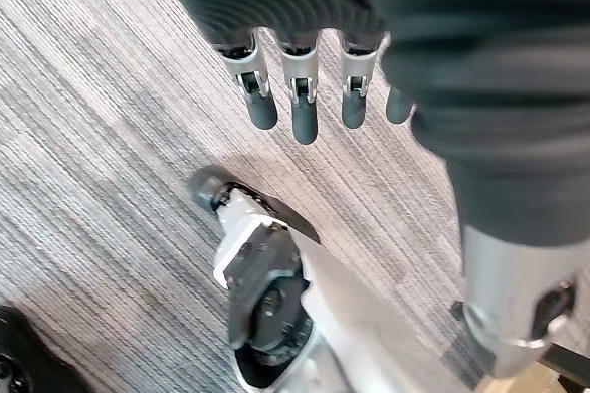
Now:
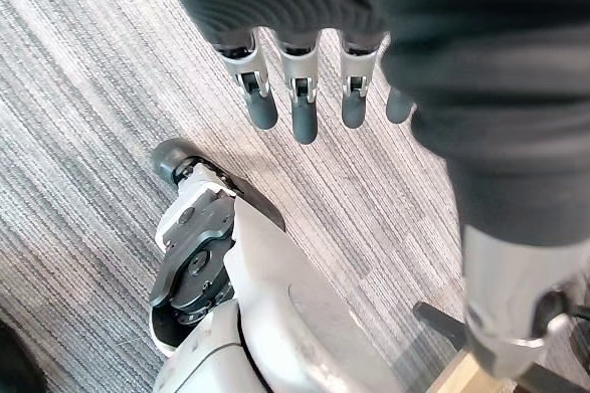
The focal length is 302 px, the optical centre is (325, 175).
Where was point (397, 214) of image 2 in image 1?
[427, 216]
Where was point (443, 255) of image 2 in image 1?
hidden
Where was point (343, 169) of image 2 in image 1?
[369, 177]
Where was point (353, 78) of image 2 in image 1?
on the gripper
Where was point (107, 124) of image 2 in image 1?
[142, 158]
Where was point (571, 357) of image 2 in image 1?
out of view
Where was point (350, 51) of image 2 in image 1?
on the gripper
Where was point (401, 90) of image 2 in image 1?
on the gripper
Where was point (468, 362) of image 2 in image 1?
hidden
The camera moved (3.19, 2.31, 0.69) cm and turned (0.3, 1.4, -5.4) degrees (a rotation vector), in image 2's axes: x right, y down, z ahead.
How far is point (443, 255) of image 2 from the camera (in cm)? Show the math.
Same point in image 1: hidden, so can't triangulate
Estimated depth ≈ 55.5 cm
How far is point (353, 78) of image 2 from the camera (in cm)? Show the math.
Same point in image 1: it moves with the camera, so can't triangulate
Estimated depth ≈ 14.7 cm
